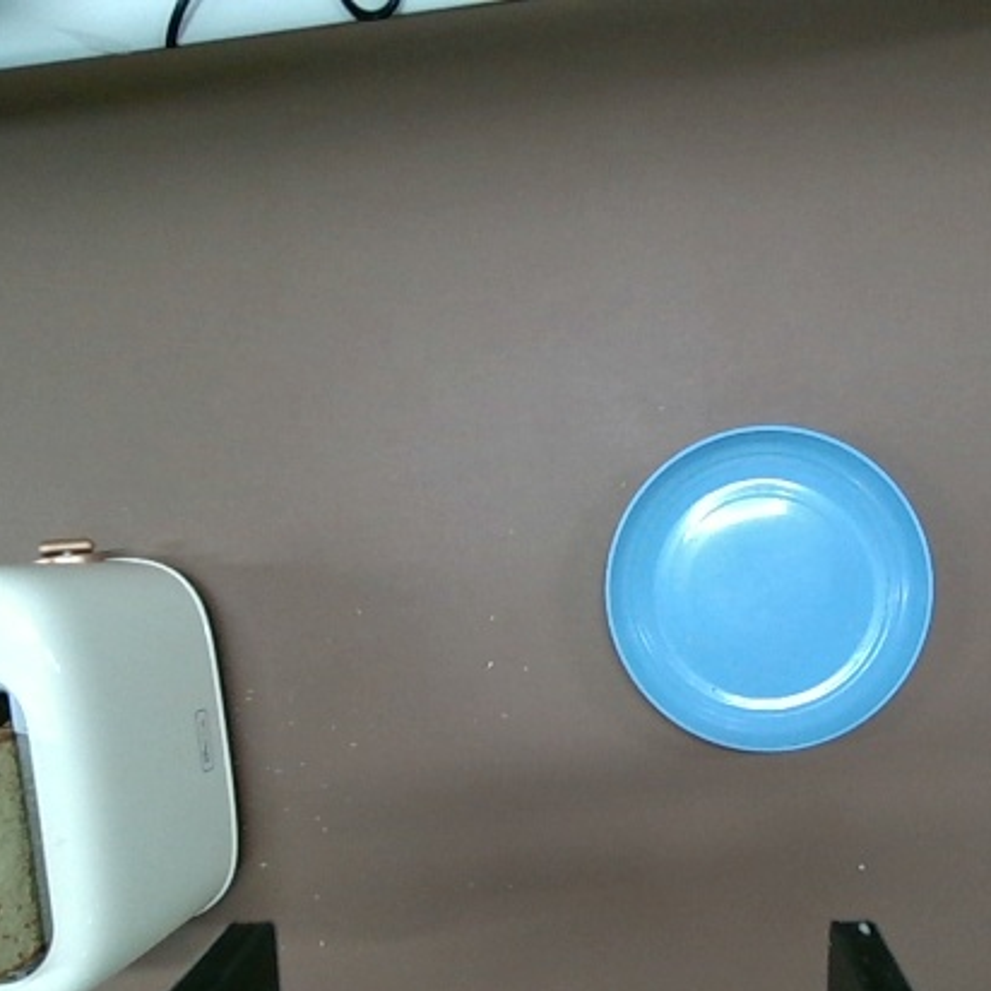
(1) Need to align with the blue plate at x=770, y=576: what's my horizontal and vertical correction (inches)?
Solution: right 4.2, up 1.3
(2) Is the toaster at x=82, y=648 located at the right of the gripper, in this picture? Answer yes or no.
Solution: No.
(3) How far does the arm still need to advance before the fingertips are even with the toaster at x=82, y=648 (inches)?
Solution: 11.7
